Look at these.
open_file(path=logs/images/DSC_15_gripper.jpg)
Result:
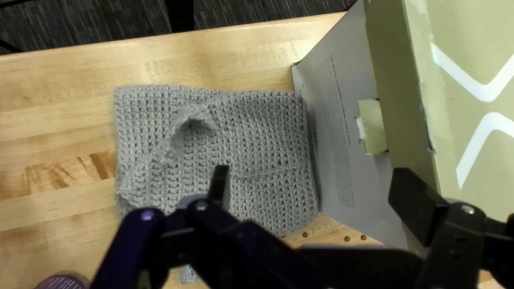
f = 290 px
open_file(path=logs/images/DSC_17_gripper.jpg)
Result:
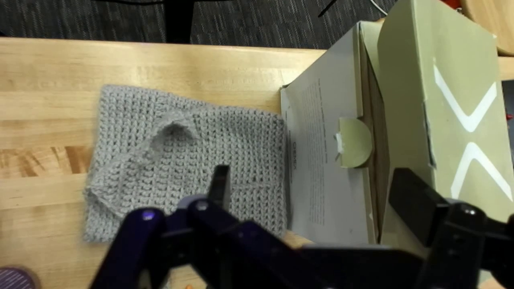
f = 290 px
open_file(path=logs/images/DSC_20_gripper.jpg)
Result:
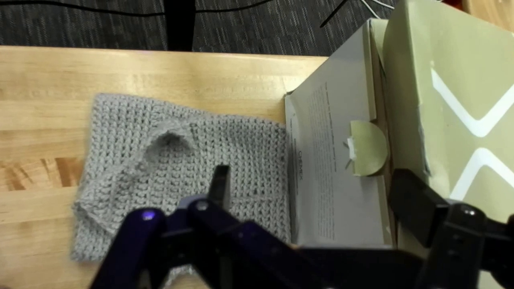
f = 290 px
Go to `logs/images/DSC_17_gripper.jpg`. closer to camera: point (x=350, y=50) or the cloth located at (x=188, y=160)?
point (x=350, y=50)
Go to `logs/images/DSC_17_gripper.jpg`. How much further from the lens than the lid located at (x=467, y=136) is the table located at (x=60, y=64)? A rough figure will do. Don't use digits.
twelve centimetres
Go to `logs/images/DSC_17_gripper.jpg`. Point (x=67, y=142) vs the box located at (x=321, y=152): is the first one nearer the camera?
no
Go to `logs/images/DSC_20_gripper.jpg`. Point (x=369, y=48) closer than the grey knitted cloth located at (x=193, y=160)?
yes
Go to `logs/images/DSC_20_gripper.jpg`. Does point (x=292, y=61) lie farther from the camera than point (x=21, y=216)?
yes
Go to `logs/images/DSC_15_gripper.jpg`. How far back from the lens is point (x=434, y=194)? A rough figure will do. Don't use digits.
thirteen centimetres
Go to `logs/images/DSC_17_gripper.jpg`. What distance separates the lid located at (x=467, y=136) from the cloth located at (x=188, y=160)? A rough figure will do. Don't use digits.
twenty-two centimetres
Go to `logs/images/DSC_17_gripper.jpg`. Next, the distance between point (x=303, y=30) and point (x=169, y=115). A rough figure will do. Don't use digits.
one hundred twenty-eight centimetres
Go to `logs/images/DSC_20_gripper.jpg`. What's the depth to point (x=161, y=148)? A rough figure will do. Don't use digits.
twenty-five centimetres
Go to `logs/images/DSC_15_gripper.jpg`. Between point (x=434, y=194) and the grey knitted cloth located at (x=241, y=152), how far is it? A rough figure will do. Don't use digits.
eighteen centimetres
